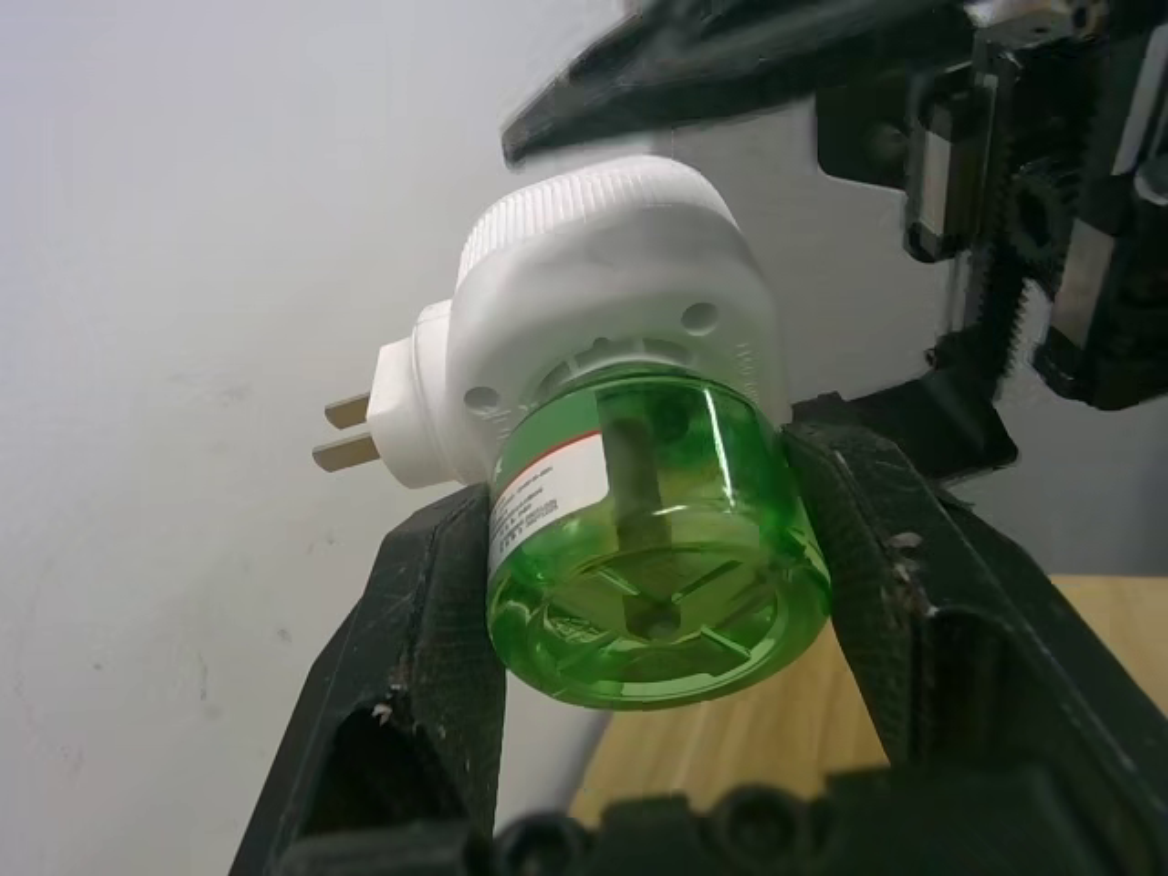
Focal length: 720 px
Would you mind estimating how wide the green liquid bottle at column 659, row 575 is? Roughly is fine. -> 4 centimeters
